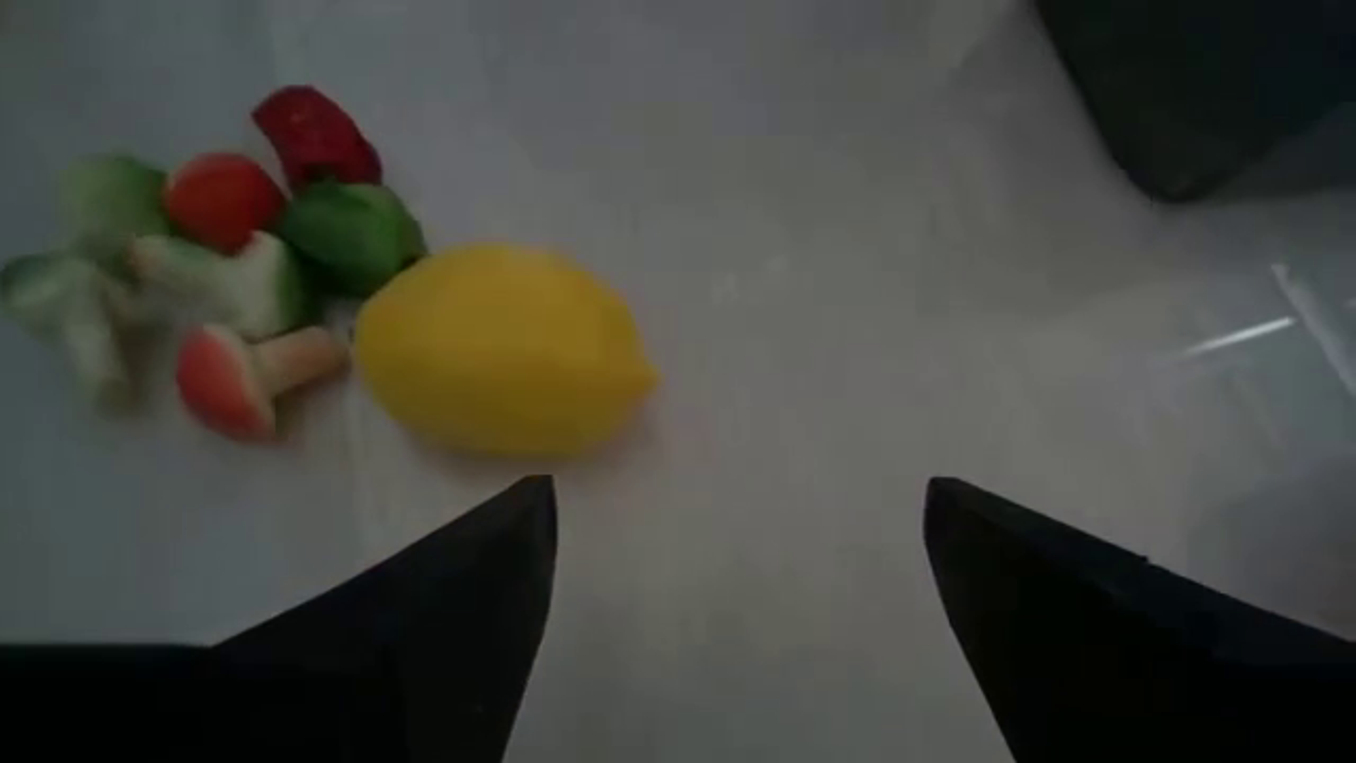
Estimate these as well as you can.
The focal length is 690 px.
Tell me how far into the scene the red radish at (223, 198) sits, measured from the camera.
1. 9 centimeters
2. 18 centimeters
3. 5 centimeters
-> 2
